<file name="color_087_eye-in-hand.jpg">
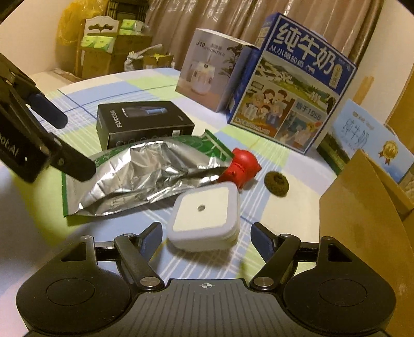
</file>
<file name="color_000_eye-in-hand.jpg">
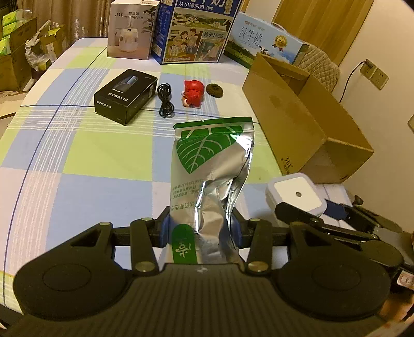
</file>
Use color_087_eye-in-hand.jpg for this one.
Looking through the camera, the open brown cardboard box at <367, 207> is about 16 centimetres away.
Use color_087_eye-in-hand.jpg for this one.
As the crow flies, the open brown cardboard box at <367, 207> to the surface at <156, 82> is 54 centimetres.
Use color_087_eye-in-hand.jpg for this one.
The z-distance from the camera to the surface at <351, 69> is 29 centimetres.
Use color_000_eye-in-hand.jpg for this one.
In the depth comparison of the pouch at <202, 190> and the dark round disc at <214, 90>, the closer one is the pouch.
